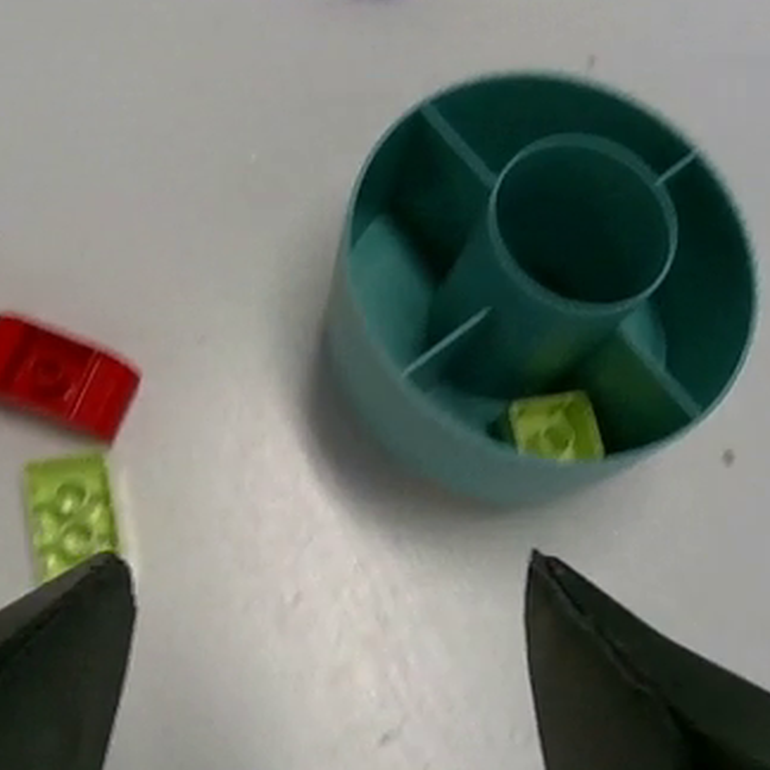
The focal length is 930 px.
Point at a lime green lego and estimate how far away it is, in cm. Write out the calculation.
Pixel: (67, 493)
Opposite edges: (28, 523), (113, 509)
Span in pixels = √((113 - 28)² + (523 - 509)²) = 86 px
True span ≈ 3.1 cm
Depth = focal length × true span / span in pixels = 930 × 3.1 / 86 = 33.5 cm
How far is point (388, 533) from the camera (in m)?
0.386
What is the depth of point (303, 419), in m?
0.393
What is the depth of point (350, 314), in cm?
31.1
